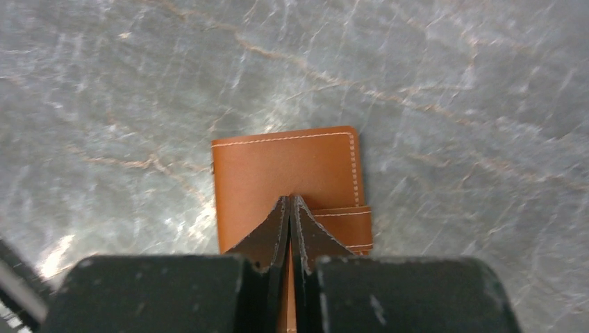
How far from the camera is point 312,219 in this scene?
10.8 centimetres

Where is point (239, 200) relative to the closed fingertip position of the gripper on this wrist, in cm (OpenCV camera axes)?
(-2.7, 0.0, 1.0)

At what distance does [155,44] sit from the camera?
0.183 metres

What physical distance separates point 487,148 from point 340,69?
0.087 metres

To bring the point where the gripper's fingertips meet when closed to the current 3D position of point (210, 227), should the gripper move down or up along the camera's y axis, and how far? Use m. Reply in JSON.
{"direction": "down", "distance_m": 0.019}

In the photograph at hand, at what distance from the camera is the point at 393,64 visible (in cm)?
16.1

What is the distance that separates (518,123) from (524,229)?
5.4 centimetres

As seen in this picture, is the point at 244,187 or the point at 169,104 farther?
the point at 169,104

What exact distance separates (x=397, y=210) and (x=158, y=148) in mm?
144

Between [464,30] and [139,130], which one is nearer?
[464,30]

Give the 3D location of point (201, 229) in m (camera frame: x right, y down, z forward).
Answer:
(-0.054, 0.037, 0.178)

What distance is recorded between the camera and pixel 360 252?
15.5cm

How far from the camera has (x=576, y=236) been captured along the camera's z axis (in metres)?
0.147

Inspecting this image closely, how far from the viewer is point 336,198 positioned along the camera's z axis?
6.05 inches

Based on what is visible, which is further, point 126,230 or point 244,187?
point 126,230

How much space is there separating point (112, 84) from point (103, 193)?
0.228ft

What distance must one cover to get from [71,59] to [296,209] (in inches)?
7.29

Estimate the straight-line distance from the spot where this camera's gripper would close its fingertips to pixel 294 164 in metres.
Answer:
0.020

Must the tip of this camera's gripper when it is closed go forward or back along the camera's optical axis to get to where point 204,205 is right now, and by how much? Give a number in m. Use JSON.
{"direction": "forward", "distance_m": 0.029}

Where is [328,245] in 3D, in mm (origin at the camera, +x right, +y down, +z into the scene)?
(10, 22, 84)

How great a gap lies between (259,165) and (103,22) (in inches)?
5.58

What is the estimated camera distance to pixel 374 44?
0.532 feet

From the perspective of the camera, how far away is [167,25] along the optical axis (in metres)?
0.182

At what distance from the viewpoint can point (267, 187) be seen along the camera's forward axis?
0.157 m

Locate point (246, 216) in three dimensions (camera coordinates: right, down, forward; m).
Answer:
(-0.025, 0.026, 0.159)
